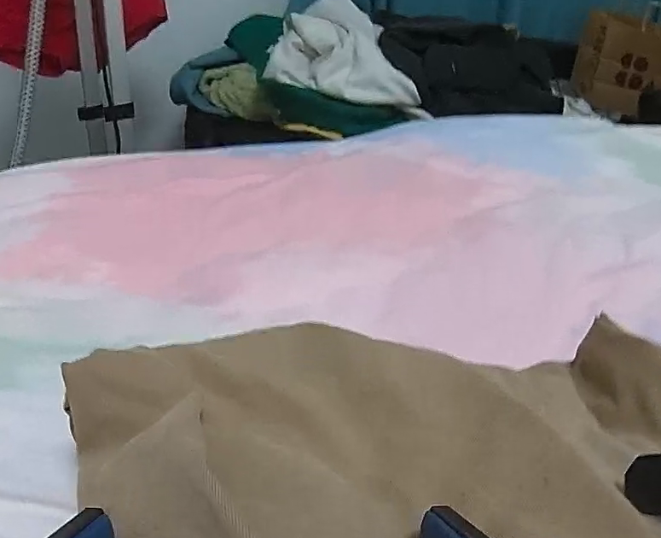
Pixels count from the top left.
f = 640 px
camera-to-spot at pixel (x=89, y=65) distance (centimetres)	113.3
point-to-point distance the spot at pixel (x=104, y=119)–the spot at pixel (x=283, y=182) (centimetres)	65.8
depth of the spot at pixel (x=283, y=182) (centimetres)	50.3
depth to the spot at pixel (x=104, y=119) (centimetres)	102.7
